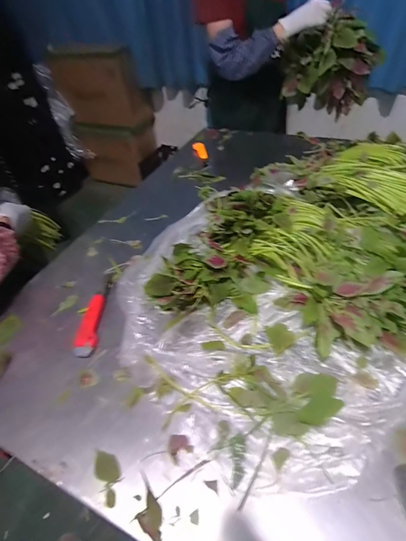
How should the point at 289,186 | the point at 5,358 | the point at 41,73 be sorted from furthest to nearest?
the point at 41,73 > the point at 289,186 > the point at 5,358

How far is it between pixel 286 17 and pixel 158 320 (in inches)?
40.68

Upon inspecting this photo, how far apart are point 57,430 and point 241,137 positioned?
1.10 metres

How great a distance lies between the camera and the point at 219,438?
42.4 centimetres

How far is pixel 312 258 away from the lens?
24.94 inches

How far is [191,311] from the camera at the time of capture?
58.7 centimetres

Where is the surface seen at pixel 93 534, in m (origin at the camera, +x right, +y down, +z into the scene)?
(-0.349, 0.843, 0.940)

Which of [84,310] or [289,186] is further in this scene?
[289,186]

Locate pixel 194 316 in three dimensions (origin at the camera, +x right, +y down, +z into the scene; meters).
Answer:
(-0.018, 0.092, 0.588)

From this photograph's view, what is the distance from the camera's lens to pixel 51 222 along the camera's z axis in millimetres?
813

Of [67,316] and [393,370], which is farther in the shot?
[67,316]

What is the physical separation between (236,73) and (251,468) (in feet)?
3.70

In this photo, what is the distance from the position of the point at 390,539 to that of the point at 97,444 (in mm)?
394

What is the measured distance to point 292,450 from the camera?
15.89 inches

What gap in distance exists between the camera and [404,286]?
52.5 centimetres

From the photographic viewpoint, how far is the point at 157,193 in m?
0.97

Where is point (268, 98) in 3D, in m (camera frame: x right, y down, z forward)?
(0.250, -0.661, 1.124)

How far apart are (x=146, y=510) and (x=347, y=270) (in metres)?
0.51

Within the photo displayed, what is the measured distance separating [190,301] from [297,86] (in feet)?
2.99

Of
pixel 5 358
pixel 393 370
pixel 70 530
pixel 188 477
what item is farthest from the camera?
pixel 70 530

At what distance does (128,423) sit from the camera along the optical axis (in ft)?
1.50

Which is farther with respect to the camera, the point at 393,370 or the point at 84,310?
the point at 84,310

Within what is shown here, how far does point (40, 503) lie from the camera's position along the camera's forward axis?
1.01 metres
